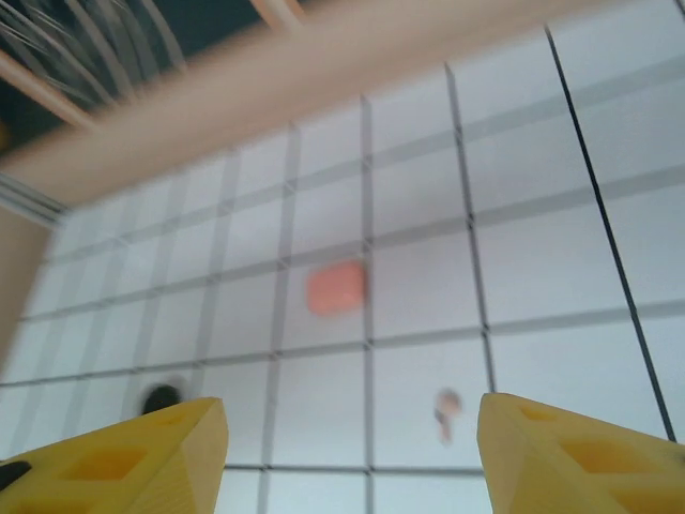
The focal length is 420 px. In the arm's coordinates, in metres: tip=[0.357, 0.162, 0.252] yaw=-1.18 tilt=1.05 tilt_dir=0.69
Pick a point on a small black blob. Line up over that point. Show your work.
Small black blob: at (161, 399)
Going straight down, the gripper lands at: (517, 469)
Error right in the image ≈ -0.336 m
Error up in the image ≈ 0.077 m
Image right, in the arm's axes = (cos(yaw), sin(yaw)) = (cos(-1.18), sin(-1.18)) = (0.381, -0.925)
Image up, in the arm's axes = (-sin(yaw), cos(yaw)) = (0.925, 0.381)
Move = error right × image right + error up × image up = -0.336 × (0.381, -0.925) + 0.077 × (0.925, 0.381) = (-0.057, 0.340) m
New position = tip + move = (0.357, 0.162) + (-0.057, 0.340) = (0.300, 0.502) m
Length of the move = √((-0.057)² + 0.340²) = 0.345 m
Lined up before moving (within 0.02 m)? 0.345 ≥ 0.02, so no
